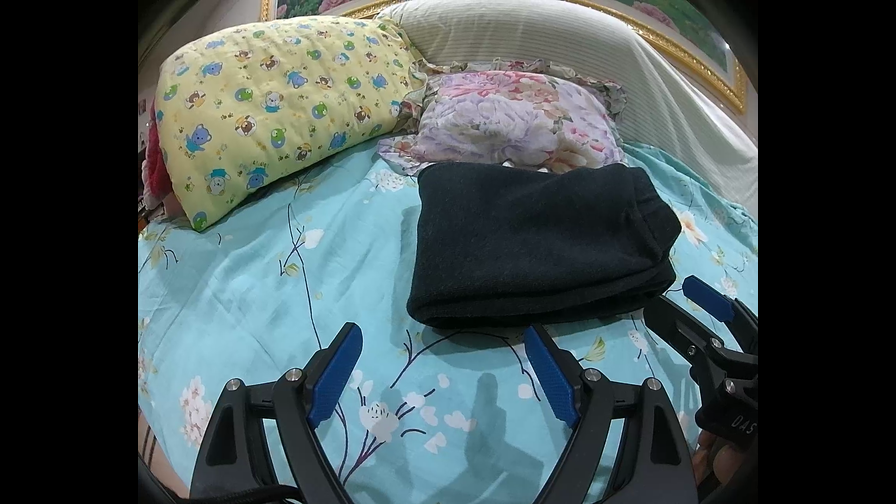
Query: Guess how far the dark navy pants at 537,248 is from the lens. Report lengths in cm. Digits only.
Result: 15.4
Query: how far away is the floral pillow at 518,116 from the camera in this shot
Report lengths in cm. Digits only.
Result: 31.8
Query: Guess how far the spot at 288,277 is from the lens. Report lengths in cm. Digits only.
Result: 18.3
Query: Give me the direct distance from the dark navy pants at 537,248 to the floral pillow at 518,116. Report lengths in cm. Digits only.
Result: 28.2
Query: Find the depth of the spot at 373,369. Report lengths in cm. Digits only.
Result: 13.9
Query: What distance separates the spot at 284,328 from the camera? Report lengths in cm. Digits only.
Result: 14.9
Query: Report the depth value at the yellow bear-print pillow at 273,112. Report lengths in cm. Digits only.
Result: 20.3
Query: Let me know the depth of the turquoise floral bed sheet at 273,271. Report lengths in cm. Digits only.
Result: 18.5
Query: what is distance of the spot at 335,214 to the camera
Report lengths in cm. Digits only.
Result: 25.2
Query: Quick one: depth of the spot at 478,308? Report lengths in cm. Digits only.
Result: 13.3
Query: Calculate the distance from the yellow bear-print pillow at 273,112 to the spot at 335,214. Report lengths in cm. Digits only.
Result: 17.4
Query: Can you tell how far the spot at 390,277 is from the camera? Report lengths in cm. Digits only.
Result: 20.0
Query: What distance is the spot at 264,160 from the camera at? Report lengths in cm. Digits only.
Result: 21.6
